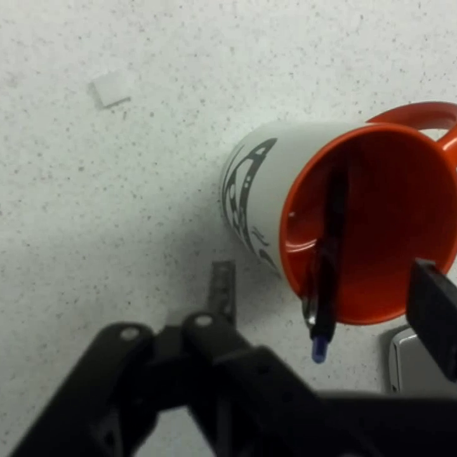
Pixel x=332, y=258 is 3.3 inches above the countertop.
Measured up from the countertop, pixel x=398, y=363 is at 0.7 inches.
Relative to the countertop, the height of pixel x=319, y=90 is 0.0 inches.
